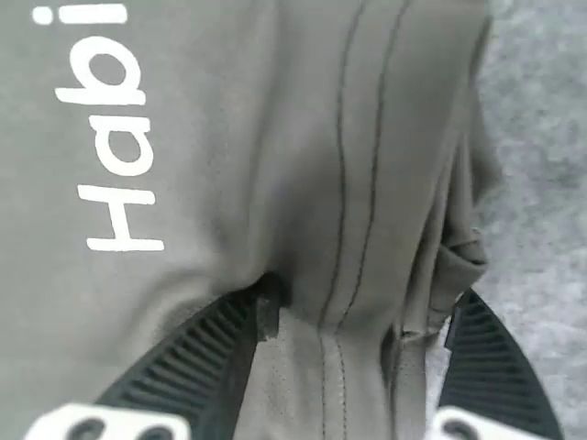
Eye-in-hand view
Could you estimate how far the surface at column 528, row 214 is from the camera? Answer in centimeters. That's 11.3 cm.
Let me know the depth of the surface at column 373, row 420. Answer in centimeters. The camera is 12.9 cm from the surface at column 373, row 420.
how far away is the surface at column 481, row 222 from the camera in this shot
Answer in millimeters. 112 mm, roughly.
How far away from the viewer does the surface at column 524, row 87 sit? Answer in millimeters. Close to 101 mm.
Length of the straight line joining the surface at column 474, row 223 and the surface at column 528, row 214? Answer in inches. Roughly 0.6 in.
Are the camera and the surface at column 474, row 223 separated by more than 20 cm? Nope.
